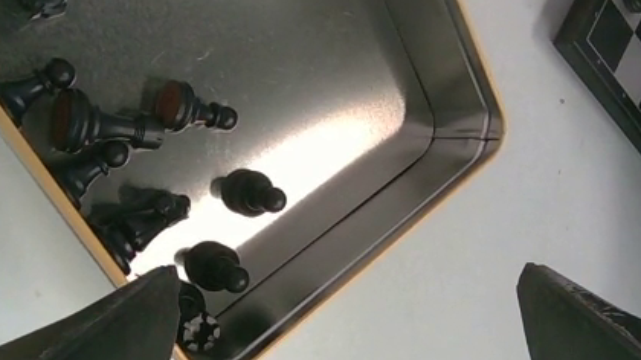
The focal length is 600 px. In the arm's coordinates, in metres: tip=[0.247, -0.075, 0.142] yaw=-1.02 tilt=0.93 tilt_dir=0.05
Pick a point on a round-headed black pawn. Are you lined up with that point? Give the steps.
Round-headed black pawn: pixel (249, 192)
Spot straight below the gripper: (189, 211)
Error right in the image ≈ 0.024 m
Error up in the image ≈ 0.008 m
Image right, in the arm's axes = (cos(yaw), sin(yaw)) = (cos(-1.02), sin(-1.02)) = (0.523, -0.852)
Image up, in the arm's axes = (-sin(yaw), cos(yaw)) = (0.852, 0.523)
Move = error right * image right + error up * image up = 0.024 * (0.523, -0.852) + 0.008 * (0.852, 0.523) = (0.019, -0.016) m
Target = tip + move = (0.247, -0.075) + (0.019, -0.016) = (0.266, -0.091) m
Length of the move = sqrt(0.019^2 + (-0.016)^2) = 0.025 m
Lined up (within 0.02 m)? 0.025 >= 0.02, so no
